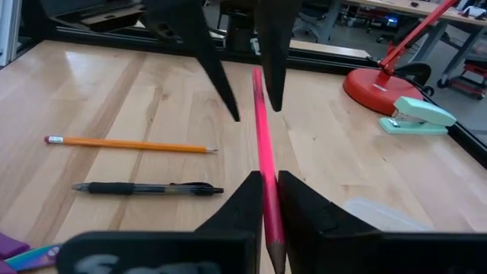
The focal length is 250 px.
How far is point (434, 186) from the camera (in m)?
0.320
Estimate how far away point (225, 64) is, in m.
0.489
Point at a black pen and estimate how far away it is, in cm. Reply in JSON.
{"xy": [198, 189], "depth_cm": 25.0}
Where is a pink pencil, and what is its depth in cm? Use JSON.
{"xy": [272, 221], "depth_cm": 8.7}
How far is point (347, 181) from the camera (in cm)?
30.1
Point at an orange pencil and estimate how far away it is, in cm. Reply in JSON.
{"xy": [119, 144], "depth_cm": 28.1}
